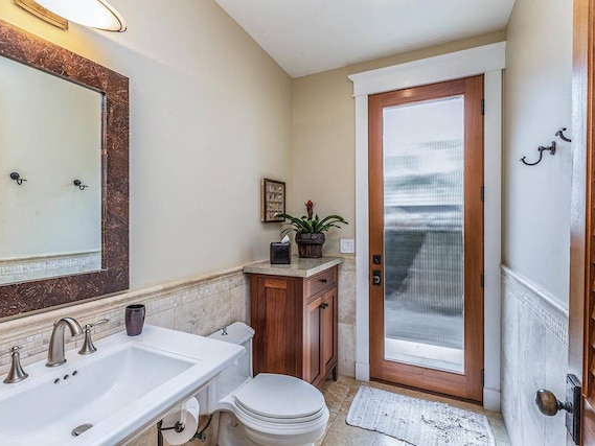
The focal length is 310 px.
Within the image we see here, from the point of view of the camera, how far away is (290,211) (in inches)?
106

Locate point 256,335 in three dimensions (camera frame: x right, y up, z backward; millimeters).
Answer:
(-271, -749, -2025)

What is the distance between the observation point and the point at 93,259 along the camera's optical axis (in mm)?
1165

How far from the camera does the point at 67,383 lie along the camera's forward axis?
0.95 meters

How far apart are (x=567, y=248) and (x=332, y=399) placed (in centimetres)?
177

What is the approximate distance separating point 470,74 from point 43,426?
2790 millimetres

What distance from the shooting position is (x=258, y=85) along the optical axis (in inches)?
88.6

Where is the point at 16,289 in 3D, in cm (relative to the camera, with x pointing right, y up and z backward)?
(-87, -21, -93)

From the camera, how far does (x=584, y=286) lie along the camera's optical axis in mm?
598

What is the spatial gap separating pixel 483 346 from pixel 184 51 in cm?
261

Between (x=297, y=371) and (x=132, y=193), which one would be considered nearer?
(x=132, y=193)

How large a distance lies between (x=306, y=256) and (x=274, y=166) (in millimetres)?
761

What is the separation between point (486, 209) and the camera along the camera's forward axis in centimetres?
209

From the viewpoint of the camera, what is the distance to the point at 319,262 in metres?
2.20

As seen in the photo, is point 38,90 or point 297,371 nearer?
point 38,90

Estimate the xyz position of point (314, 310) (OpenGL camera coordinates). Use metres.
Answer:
(0.11, -0.59, -2.04)

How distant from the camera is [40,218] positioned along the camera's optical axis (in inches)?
40.6

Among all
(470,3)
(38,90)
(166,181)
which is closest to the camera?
(38,90)

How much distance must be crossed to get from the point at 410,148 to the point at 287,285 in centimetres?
137

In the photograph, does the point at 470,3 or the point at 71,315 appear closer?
the point at 71,315

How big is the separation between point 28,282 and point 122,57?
944mm

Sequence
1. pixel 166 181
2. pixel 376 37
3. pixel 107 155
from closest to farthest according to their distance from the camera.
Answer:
1. pixel 107 155
2. pixel 166 181
3. pixel 376 37

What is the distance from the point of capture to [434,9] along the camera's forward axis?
1.86 metres
